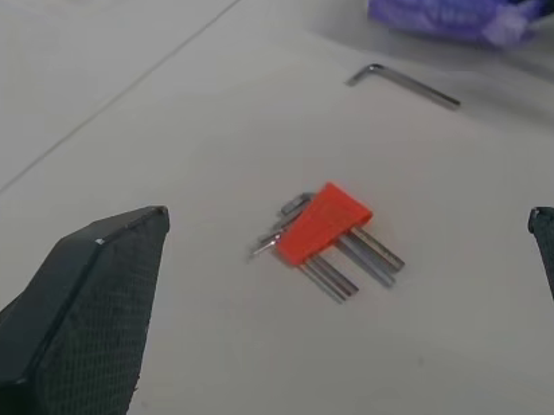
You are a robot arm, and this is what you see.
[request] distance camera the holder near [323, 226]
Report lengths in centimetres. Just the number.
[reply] 27.1
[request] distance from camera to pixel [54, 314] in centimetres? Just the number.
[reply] 6.5
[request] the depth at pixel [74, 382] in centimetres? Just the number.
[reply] 6.6
